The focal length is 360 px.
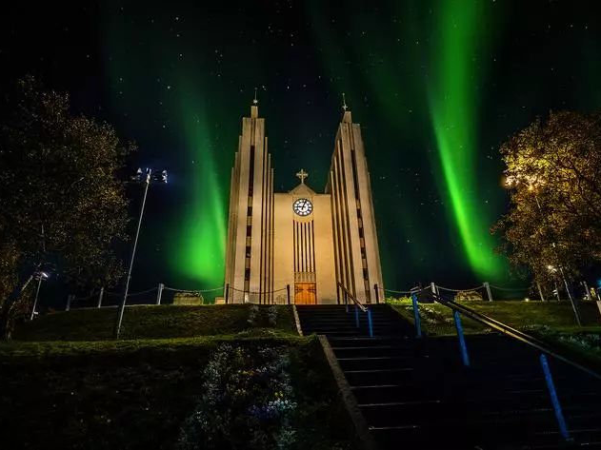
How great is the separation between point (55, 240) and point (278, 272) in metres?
17.9

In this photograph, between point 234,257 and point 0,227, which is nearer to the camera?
point 0,227

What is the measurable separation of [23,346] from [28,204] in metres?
5.06

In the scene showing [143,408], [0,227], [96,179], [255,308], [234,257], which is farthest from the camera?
[234,257]

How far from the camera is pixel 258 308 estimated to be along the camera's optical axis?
50.4 ft

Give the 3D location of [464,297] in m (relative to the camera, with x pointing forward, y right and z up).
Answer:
(21.95, 10.10, -4.47)

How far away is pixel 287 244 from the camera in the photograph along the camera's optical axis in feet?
96.6

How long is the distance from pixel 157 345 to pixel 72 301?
1345 cm

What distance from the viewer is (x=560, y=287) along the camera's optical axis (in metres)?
16.5

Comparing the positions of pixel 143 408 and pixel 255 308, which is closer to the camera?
pixel 143 408

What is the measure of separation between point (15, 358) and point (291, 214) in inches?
968

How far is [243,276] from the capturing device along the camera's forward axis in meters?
24.7

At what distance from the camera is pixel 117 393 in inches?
238

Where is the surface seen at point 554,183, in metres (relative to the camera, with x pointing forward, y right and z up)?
(12.82, 9.15, 1.51)

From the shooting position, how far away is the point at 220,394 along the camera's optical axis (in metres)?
6.01

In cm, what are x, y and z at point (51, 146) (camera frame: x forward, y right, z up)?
(1199, -841, 264)

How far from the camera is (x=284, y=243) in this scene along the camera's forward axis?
1160 inches

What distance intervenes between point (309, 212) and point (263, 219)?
17.4ft

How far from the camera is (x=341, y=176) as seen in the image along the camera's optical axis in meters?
30.0

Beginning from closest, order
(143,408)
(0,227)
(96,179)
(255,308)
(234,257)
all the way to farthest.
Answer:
(143,408)
(0,227)
(96,179)
(255,308)
(234,257)

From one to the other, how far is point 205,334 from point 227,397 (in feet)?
23.1

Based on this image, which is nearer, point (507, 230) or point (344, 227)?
point (507, 230)

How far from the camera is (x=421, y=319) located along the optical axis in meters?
13.7
